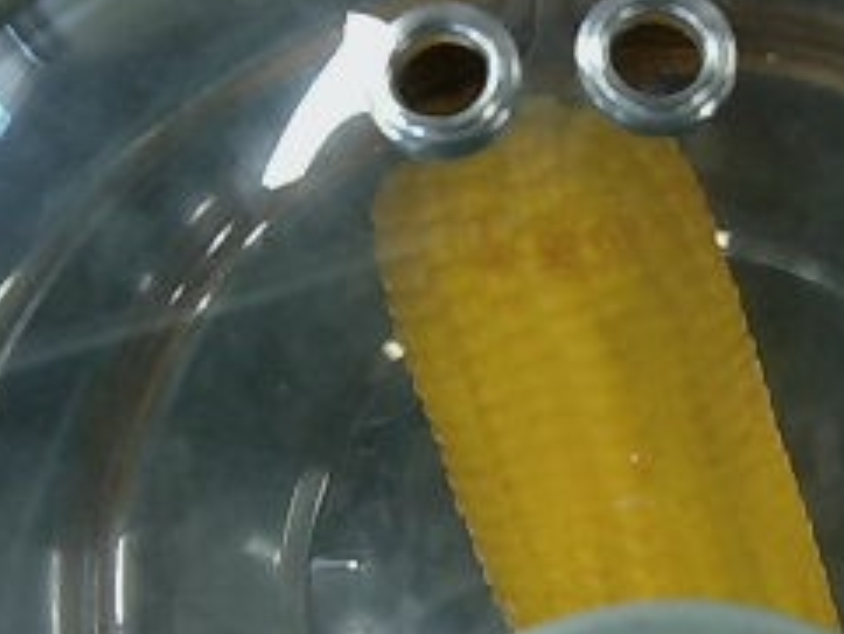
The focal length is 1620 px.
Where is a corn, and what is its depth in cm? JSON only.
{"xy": [562, 295], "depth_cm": 22.7}
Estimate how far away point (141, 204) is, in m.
0.22
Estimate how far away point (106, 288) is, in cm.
22.4
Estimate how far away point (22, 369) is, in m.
0.22
